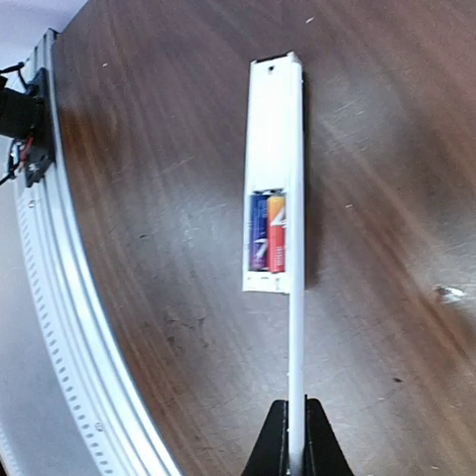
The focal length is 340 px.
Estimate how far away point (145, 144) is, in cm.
26.7
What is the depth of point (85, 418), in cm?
27.4
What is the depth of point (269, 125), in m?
0.19
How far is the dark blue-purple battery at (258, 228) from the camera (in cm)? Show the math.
Actual size ≈ 4.4 cm
Endpoints: (258, 270), (259, 193)
Size in the image = √((259 − 258)² + (270 − 193)²) = 77 px
Depth = focal length × actual size ÷ size in the image = 340 × 4.4 ÷ 77 = 19.4 cm
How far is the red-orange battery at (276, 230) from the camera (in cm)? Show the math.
Actual size ≈ 4.3 cm
Endpoints: (276, 195), (276, 272)
Size in the image = 272 − 195 = 77 px
Depth = focal length × actual size ÷ size in the image = 340 × 4.3 ÷ 77 = 19.0 cm
